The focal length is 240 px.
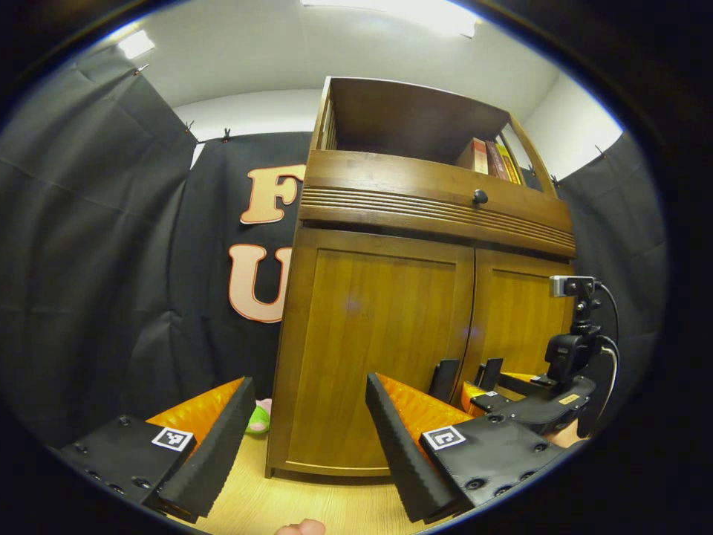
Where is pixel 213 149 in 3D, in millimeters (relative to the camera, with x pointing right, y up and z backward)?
(-703, 713, -927)

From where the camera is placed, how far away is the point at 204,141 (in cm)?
93.6

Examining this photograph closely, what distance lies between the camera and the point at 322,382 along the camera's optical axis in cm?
31.0

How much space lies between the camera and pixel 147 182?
22.57 inches

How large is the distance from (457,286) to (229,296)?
0.795 meters

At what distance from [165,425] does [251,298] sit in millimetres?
816

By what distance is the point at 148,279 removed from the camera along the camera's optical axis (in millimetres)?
613

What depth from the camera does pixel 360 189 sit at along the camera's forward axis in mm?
352

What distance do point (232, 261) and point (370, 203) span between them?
2.273 feet

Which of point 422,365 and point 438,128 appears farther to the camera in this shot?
point 438,128

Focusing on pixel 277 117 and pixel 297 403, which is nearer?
pixel 297 403

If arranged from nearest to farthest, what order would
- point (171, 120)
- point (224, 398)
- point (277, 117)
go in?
point (224, 398)
point (171, 120)
point (277, 117)

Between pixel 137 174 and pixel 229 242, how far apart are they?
50.3 centimetres

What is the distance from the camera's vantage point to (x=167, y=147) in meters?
0.650

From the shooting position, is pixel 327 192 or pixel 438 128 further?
pixel 438 128

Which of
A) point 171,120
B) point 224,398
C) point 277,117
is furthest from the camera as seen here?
point 277,117

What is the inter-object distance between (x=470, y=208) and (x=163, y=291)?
98.8 cm

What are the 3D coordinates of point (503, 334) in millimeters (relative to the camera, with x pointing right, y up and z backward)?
(256, -123, -335)

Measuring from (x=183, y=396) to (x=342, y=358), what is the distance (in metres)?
0.864

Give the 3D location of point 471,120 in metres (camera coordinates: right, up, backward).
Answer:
(0.443, 0.575, -0.612)

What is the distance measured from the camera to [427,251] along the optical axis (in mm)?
351

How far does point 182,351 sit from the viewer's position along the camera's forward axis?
0.698m

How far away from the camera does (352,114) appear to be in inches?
25.87
